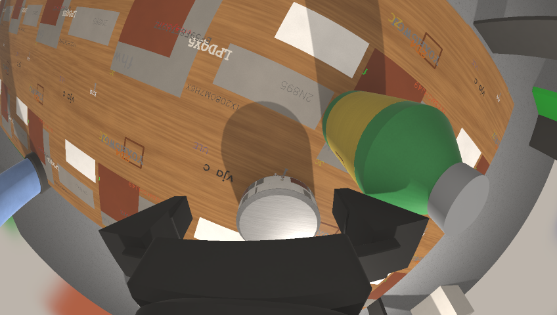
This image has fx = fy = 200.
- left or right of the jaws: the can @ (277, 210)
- right
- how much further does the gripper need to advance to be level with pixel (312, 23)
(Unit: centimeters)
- 8.5 centimeters
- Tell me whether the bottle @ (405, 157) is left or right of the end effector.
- right
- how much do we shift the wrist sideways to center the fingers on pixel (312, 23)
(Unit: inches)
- right 1.8 inches
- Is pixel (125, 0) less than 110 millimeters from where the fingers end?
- no
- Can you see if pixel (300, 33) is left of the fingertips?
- no
